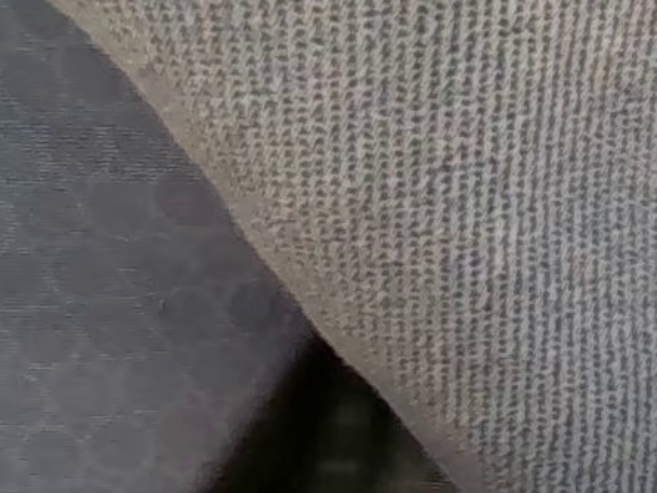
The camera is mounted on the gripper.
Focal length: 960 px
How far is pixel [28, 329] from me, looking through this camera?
12.5 centimetres
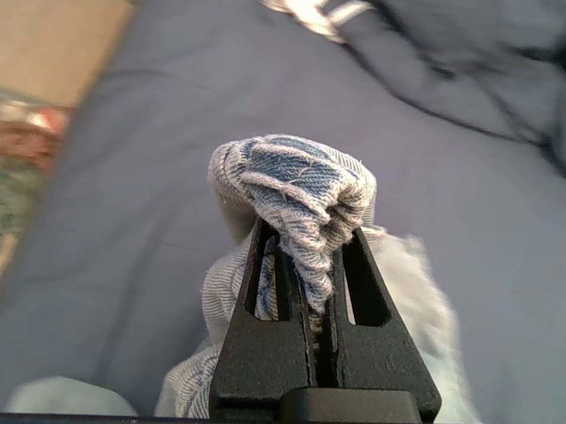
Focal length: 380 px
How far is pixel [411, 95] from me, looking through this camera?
64.1 centimetres
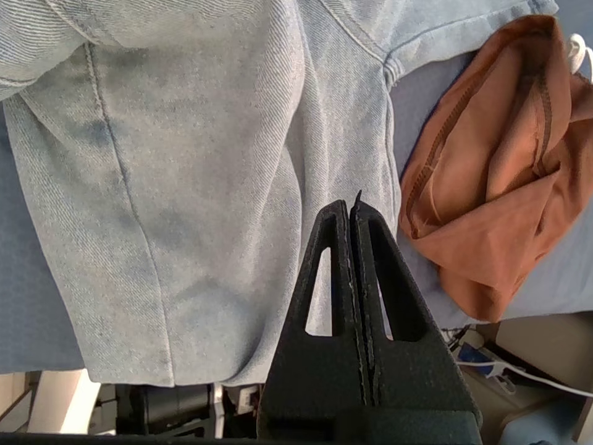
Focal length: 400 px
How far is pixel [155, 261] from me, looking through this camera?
24.4 centimetres
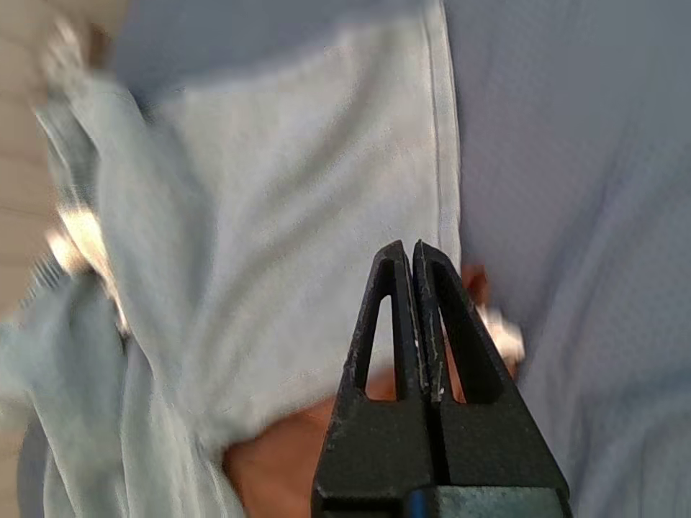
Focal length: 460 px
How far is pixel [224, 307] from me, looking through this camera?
35.3 centimetres
